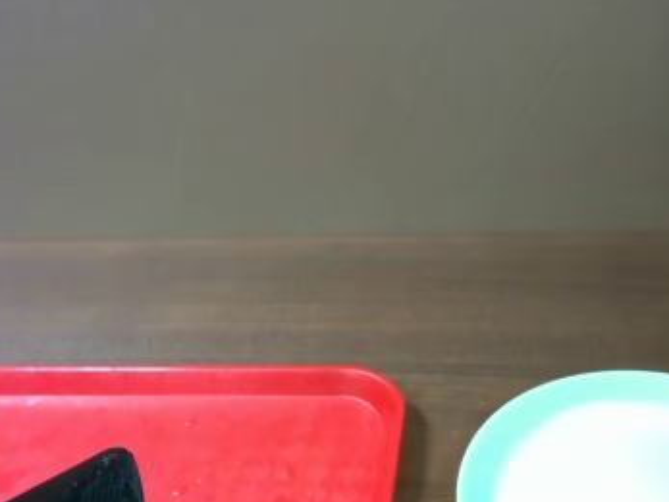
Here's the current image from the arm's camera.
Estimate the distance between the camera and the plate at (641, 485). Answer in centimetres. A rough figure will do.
Around 30 cm.
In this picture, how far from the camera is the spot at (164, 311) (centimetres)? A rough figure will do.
Roughly 54 cm from the viewpoint.
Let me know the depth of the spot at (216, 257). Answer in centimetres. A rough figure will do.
Somewhere near 63 cm.
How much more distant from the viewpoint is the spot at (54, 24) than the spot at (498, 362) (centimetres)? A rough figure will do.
The spot at (54, 24) is farther by 19 cm.
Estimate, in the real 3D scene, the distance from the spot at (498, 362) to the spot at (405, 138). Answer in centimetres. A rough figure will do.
It comes to 24 cm.
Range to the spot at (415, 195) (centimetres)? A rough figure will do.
60 cm, roughly.
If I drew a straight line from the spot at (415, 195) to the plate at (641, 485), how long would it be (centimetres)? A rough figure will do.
Estimated: 35 cm.
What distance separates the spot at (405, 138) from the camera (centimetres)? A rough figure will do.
58 cm or so.
